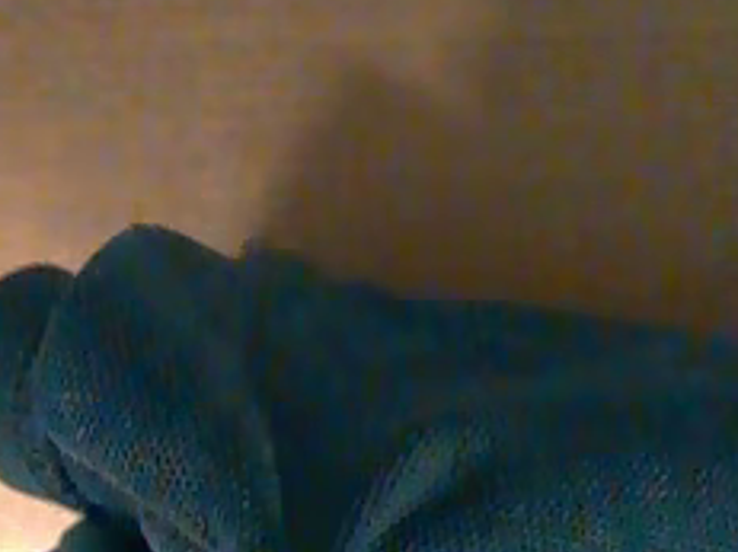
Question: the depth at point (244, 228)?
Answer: 41 centimetres

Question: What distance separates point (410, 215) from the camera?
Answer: 41 centimetres

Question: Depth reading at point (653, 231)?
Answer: 41 centimetres

